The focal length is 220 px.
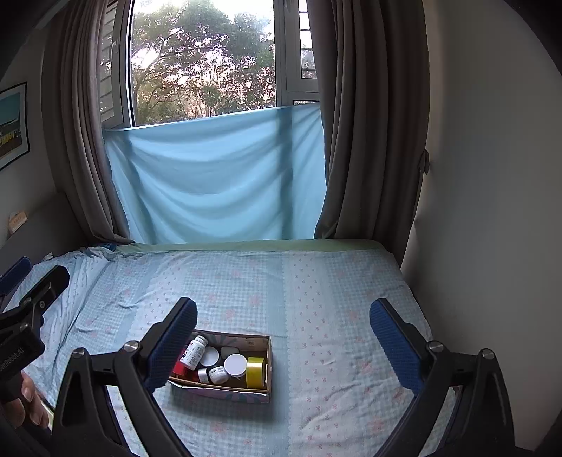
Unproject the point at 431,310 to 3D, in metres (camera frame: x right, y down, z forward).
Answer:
(0.671, 0.311, 0.753)

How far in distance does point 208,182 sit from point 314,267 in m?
0.699

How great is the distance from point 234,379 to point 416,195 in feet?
3.312

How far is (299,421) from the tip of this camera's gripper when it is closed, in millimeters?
517

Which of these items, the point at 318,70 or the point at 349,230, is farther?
the point at 349,230

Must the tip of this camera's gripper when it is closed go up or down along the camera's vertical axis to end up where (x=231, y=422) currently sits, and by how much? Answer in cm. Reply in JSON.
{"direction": "down", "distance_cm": 44.0}

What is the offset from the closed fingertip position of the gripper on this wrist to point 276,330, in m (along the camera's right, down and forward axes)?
(-0.015, 0.251, 0.527)

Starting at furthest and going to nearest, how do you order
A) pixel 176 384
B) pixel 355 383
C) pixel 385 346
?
pixel 355 383
pixel 176 384
pixel 385 346

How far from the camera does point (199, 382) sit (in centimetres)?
47.1

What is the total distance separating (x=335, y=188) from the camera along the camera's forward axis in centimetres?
88.6

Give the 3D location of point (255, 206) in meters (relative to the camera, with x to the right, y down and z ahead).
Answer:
(-0.138, -0.190, 1.161)

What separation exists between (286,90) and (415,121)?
59.4 cm

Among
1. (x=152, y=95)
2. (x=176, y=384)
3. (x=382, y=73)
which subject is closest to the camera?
(x=176, y=384)

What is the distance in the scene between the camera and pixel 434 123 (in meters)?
0.639

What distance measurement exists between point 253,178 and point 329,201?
0.407m

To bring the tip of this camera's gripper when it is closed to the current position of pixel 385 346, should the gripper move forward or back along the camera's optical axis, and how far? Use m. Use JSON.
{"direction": "back", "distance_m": 0.035}

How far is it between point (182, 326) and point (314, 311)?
0.665 metres

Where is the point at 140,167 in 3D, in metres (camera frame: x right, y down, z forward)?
(-0.806, -0.424, 0.993)

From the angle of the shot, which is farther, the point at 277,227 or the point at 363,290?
the point at 277,227

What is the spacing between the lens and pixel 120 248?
1.016m

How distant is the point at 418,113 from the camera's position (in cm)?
64.2

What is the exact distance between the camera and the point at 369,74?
0.580 meters

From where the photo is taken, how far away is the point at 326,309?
70.9 cm

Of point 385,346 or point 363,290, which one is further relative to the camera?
point 363,290

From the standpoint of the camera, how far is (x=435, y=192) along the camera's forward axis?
0.736 m

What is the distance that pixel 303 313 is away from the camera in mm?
702

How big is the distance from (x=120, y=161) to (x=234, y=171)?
73.7 cm
